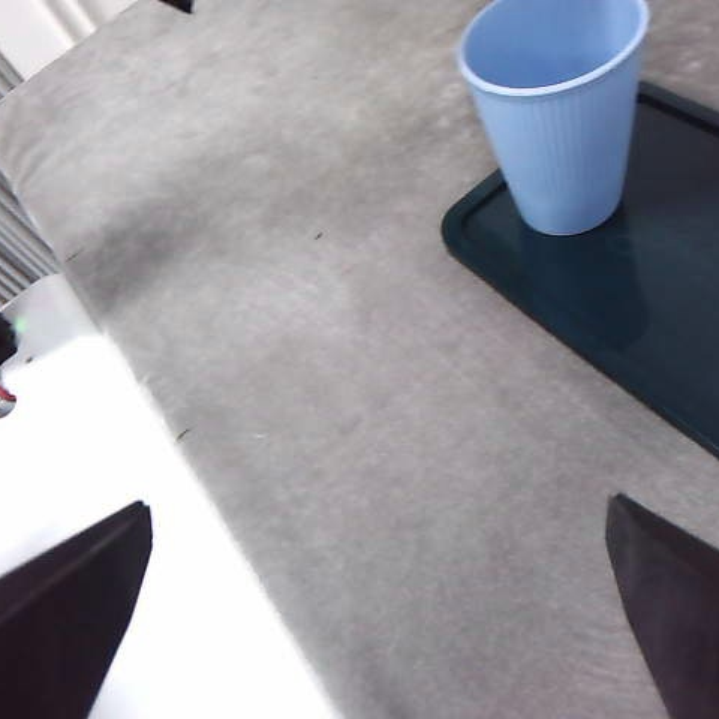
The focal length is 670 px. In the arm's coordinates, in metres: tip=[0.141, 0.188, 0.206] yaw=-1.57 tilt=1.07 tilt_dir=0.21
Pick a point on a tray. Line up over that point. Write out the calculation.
Tray: at (670, 295)
Where the gripper would land: (546, 710)
Error right in the picture ≈ 0.087 m
Error up in the picture ≈ 0.175 m
Picture right, in the arm's axes = (cos(yaw), sin(yaw)) = (cos(-1.57), sin(-1.57)) = (0.001, -1.000)
Picture up, in the arm's axes = (-sin(yaw), cos(yaw)) = (1.000, 0.001)
Move = error right * picture right + error up * picture up = 0.087 * (0.001, -1.000) + 0.175 * (1.000, 0.001) = (0.175, -0.087) m
New position = tip + move = (0.141, 0.188) + (0.175, -0.087) = (0.316, 0.101) m
Length of the move = sqrt(0.175^2 + (-0.087)^2) = 0.195 m
Lined up already (within 0.02 m)? 0.195 >= 0.02, so no
